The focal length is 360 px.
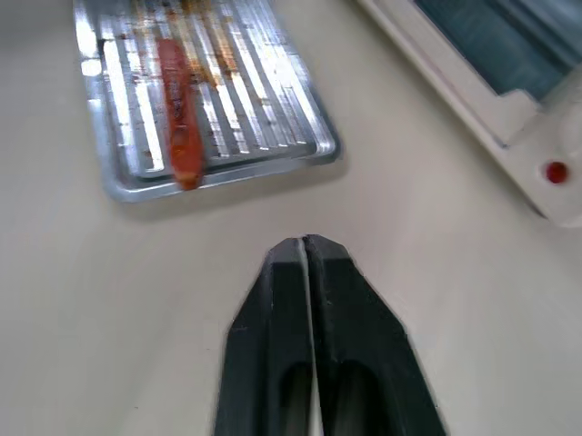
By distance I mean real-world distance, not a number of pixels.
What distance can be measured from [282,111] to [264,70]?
3.6 centimetres

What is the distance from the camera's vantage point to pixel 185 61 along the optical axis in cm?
23.3

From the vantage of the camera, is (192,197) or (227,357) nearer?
(227,357)

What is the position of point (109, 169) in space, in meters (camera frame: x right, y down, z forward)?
(-0.094, -0.026, 0.191)

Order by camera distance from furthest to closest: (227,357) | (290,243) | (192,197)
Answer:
(192,197), (290,243), (227,357)

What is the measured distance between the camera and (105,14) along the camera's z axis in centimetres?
23.9

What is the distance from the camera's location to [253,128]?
22.6 cm

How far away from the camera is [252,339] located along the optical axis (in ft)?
0.208

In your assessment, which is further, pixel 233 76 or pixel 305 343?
pixel 233 76

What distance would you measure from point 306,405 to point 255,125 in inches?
7.49

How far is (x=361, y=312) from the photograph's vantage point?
0.218 ft

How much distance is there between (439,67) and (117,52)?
0.726 ft

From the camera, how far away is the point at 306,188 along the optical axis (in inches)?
9.01

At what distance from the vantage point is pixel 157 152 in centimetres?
20.0

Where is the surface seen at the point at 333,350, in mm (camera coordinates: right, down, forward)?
(8, 22, 60)

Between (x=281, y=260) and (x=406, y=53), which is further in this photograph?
(x=406, y=53)

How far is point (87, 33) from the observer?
0.755 feet

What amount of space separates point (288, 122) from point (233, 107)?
0.120 feet

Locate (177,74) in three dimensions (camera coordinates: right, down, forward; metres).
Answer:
(-0.069, -0.090, 0.226)

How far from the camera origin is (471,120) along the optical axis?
256mm

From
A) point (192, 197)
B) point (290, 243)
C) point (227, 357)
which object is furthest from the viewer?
point (192, 197)

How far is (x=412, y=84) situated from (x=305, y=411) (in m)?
0.287

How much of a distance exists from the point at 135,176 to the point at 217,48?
0.115 m
